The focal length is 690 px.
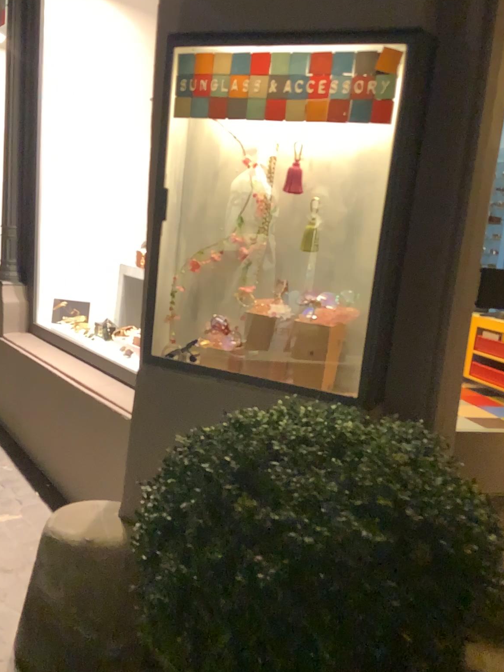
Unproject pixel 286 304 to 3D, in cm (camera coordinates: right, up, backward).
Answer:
(10, 9, -206)

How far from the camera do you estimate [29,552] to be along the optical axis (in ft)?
8.66

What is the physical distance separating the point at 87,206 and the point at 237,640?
11.1 feet

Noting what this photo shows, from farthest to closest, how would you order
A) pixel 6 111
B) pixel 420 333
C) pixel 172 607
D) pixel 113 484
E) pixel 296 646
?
pixel 6 111, pixel 113 484, pixel 420 333, pixel 172 607, pixel 296 646

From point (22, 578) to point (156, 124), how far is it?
64.9 inches

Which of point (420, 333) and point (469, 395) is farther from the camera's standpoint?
point (469, 395)

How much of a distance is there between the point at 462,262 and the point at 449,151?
0.34 m

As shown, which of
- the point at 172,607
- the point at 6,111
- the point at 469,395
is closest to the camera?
the point at 172,607

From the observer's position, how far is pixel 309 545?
1193mm

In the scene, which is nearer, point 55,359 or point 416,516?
point 416,516

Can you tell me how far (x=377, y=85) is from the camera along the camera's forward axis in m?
1.75

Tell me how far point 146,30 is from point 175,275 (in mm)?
2530

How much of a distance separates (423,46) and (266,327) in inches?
34.5

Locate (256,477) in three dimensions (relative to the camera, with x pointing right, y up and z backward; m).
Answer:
(0.01, -0.27, -1.32)

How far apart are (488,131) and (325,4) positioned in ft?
2.04

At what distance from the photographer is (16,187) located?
4.00 m

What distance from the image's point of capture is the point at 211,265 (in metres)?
2.18

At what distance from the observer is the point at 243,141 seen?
2096 mm

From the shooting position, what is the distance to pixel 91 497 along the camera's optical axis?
2.94 meters

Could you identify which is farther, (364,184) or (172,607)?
(364,184)

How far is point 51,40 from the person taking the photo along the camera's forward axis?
12.4 ft

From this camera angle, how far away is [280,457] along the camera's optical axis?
1365 mm

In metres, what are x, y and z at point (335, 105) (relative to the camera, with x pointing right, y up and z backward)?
(0.22, 0.60, -1.79)
